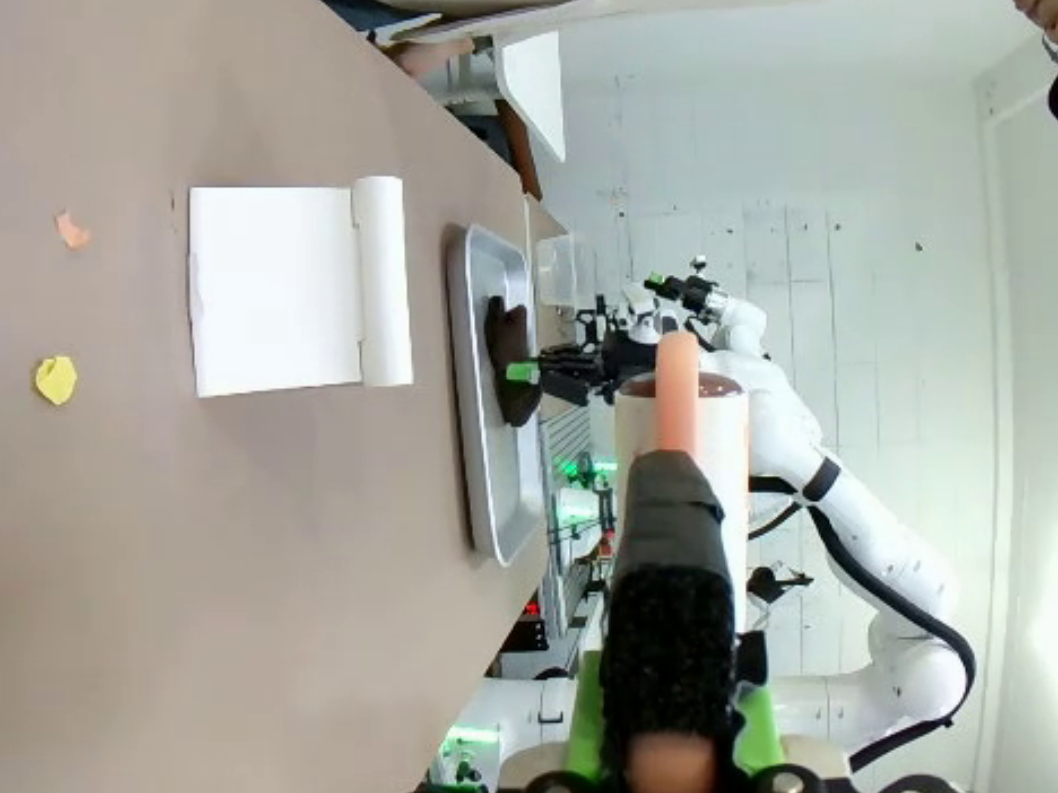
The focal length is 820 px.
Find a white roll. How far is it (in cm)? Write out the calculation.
Position in the image: (378, 218)
Opposite edges: (376, 176), (387, 384)
Apparent span = √((387 - 376)² + (384 - 176)²) = 208 px
True span ≈ 10.6 cm
Depth = focal length × true span / apparent span = 820 × 10.6 / 208 = 41.8 cm
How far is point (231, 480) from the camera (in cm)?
38.8
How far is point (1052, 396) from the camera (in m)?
3.147
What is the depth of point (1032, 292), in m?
3.250
